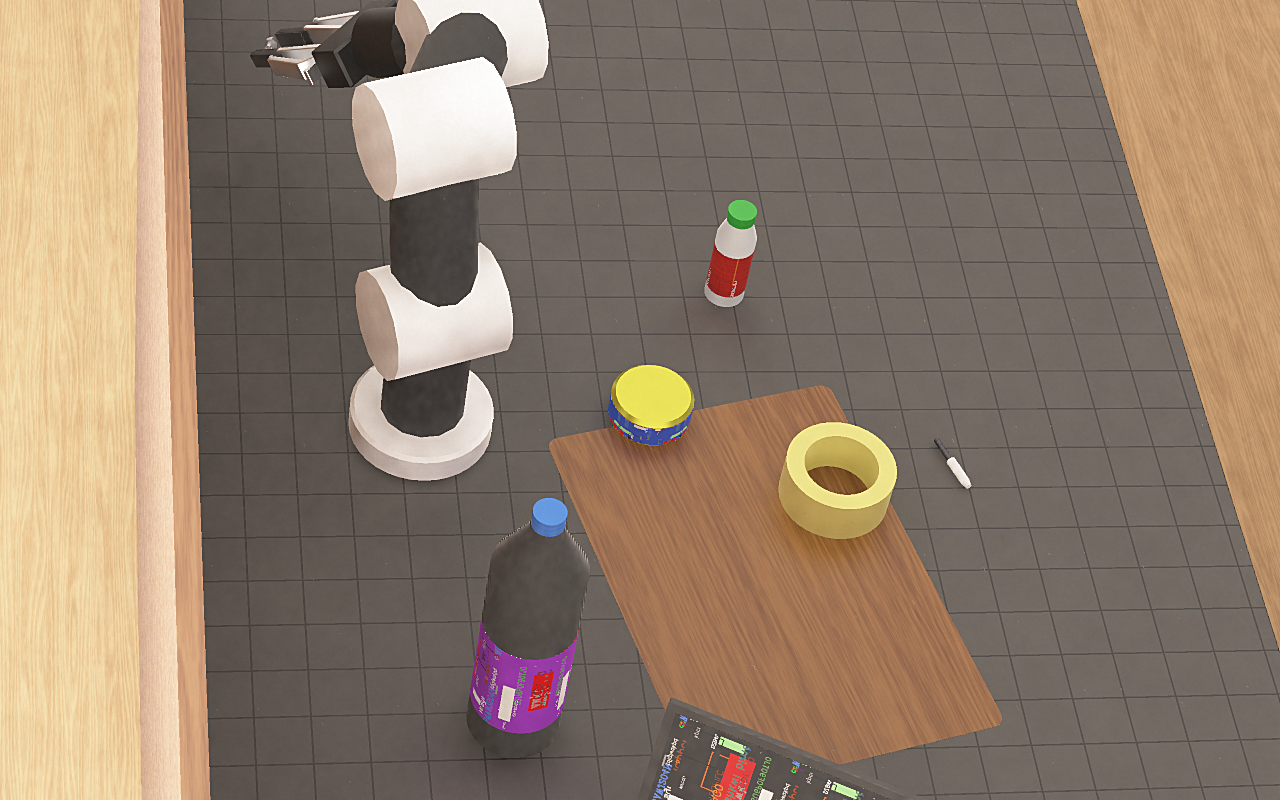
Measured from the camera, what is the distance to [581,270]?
10.524ft

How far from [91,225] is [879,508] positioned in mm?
1725

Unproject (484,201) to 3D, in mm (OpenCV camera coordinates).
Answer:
(-168, -214, 3255)

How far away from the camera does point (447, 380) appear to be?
2926 mm

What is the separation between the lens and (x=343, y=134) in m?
3.293

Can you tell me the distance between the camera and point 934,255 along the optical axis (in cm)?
329.3

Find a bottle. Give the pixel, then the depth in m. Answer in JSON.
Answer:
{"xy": [732, 255], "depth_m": 3.142}

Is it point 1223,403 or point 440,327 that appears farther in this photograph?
point 1223,403

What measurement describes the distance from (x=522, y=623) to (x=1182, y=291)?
2153 millimetres

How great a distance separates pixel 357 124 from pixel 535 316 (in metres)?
0.433

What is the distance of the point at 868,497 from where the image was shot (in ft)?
9.816

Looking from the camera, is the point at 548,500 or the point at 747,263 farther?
the point at 747,263

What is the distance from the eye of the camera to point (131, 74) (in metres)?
4.554

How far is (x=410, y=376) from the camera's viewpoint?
2919 millimetres

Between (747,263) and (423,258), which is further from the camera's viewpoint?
(747,263)

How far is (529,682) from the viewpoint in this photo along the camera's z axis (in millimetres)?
2703

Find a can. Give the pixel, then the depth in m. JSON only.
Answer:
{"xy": [651, 405], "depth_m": 3.050}

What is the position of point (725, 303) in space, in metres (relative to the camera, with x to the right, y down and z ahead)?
(0.090, -0.102, 3.197)

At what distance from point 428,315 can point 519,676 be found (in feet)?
1.216
